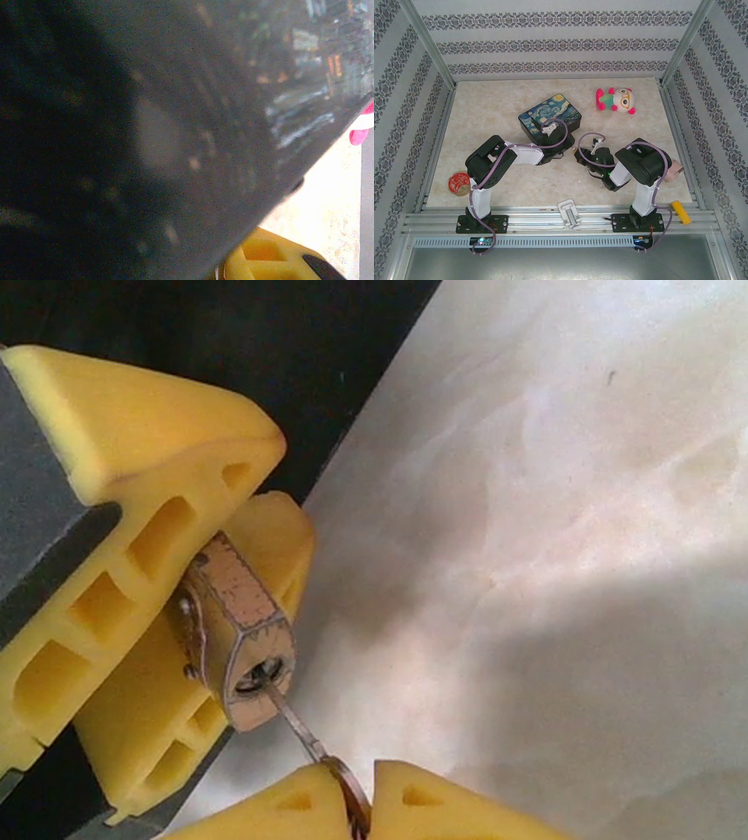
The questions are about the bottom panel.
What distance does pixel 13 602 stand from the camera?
74 mm

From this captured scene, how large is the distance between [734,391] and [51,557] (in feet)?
0.286

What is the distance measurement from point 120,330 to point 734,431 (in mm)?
111

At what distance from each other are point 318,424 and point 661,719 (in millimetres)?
106

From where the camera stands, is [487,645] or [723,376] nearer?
[723,376]

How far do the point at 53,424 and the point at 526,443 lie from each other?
74 mm

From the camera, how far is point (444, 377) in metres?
0.138

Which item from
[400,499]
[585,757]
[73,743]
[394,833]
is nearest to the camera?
[394,833]

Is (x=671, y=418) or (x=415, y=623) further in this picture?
(x=415, y=623)

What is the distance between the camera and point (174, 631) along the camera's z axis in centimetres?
11.4

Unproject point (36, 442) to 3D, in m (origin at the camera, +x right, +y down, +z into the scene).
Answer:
(-0.044, -0.015, 0.085)

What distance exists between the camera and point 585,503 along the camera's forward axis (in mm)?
102

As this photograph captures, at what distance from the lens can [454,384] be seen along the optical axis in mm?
135

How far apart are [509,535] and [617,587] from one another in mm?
24

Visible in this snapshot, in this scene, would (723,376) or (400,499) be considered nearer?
(723,376)

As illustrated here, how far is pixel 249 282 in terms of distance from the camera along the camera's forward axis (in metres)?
0.133

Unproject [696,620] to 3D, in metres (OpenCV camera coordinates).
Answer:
(0.040, 0.007, 0.084)

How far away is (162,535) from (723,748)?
7.7cm

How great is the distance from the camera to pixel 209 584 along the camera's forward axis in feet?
0.325

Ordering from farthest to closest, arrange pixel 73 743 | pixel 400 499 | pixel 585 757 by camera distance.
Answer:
1. pixel 400 499
2. pixel 73 743
3. pixel 585 757

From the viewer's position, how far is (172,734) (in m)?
0.114

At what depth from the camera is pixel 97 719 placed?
116 mm

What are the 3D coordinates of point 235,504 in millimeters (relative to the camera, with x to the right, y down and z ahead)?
(-22, -9, 103)
